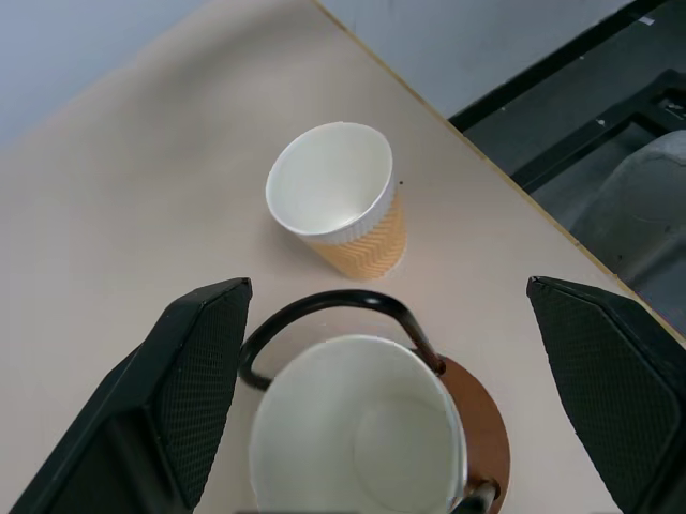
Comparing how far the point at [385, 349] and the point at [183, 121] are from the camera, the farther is the point at [183, 121].
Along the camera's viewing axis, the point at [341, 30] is 404 mm out.
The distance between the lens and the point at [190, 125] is 414 mm.
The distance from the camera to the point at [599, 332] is 75 mm.
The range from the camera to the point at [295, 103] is 380 mm.
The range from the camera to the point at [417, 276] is 273 mm.
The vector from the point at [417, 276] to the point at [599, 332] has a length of 198 mm.
